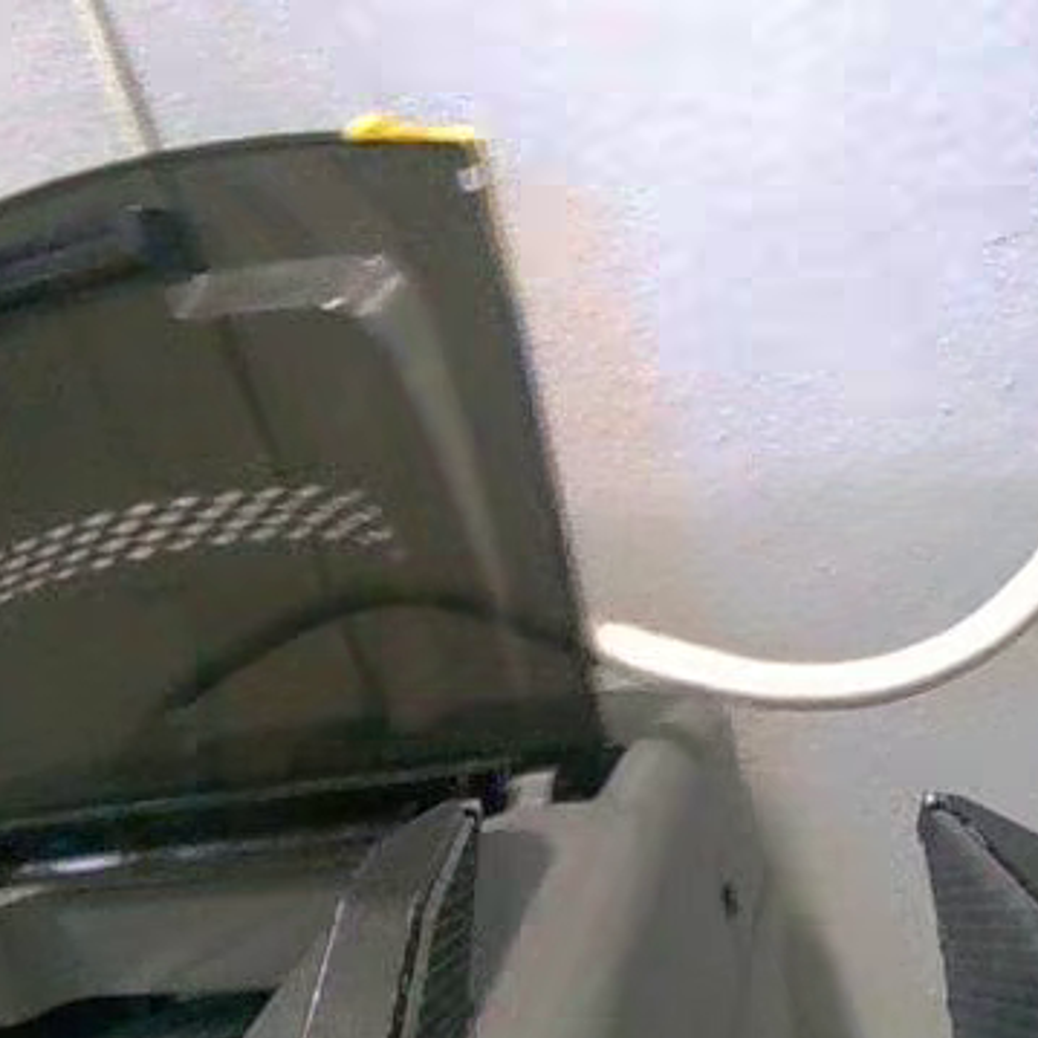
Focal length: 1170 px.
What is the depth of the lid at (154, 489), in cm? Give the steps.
True span ≈ 28.8 cm
Endpoints: (89, 173), (216, 790)
Span in pixels = sqrt((216 - 89)^2 + (790 - 173)^2) = 630 px
Distance = focal length * true span / span in pixels = 1170 * 28.8 / 630 = 53.5 cm
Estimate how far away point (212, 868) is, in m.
0.566
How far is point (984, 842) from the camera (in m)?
0.097
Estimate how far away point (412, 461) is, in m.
0.494
